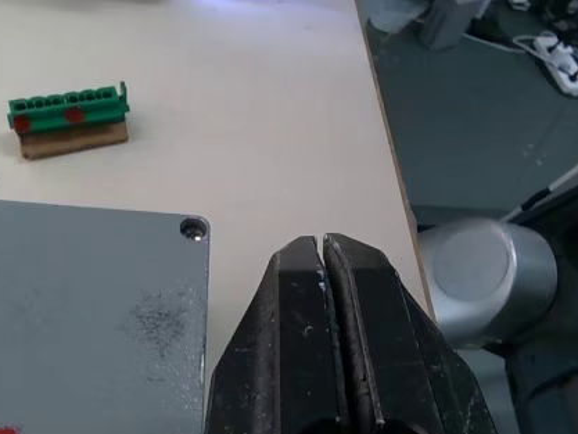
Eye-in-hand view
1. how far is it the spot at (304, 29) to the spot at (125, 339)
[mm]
229 millimeters
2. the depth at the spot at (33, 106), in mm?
216 millimeters
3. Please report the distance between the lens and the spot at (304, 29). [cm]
31.0 centimeters
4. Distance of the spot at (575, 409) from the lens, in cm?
29.9 centimeters
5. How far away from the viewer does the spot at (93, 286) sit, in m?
0.139 meters
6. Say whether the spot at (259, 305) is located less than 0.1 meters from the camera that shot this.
yes
